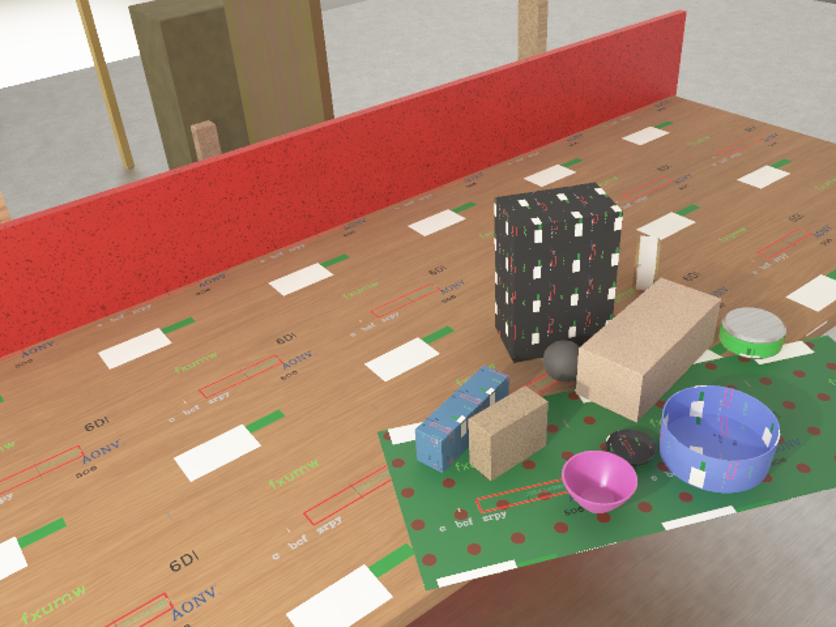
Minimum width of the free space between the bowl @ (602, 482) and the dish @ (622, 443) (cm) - 3 centimetres
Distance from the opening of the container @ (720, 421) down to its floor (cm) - 4 centimetres
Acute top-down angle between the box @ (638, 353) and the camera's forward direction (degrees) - 45°
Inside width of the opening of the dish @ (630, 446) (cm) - 6 centimetres
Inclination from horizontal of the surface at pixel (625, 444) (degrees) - 1°
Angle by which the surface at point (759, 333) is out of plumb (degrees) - 88°
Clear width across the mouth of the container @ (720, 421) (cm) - 13 centimetres
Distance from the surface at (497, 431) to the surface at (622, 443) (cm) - 18 centimetres
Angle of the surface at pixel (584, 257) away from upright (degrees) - 0°
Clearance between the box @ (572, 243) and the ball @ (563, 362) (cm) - 2 centimetres
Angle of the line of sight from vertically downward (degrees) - 55°
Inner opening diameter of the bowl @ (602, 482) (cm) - 8 centimetres
